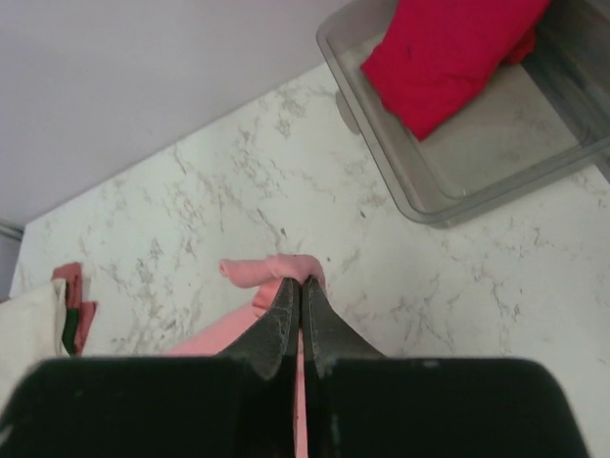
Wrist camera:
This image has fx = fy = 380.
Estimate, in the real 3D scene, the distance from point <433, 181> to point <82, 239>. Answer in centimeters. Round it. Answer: 73 cm
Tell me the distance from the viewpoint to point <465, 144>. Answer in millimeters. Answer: 521 mm
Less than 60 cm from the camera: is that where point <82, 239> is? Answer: no
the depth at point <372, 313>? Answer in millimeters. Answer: 481 mm
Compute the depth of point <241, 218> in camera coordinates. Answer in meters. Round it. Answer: 0.65 m
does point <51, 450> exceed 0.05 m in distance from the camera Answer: no
